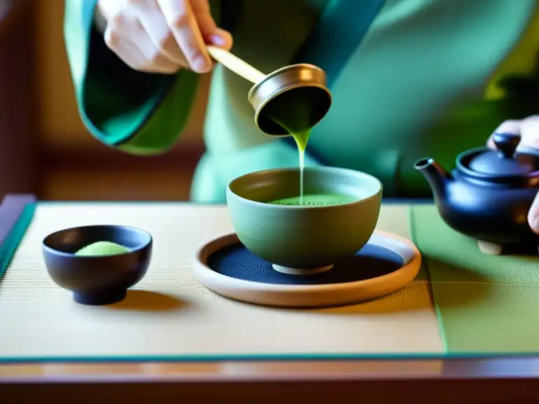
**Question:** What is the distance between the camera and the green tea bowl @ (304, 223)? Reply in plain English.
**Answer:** I'd say 1.072 m.

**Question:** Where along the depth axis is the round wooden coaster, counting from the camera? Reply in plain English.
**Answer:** 1.065 m, roughly.

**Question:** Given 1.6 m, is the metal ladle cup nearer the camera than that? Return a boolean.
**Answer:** true

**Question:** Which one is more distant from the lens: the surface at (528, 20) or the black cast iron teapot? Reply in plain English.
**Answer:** The surface at (528, 20) is farther.

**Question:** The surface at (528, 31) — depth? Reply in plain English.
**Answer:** Close to 1.436 m.

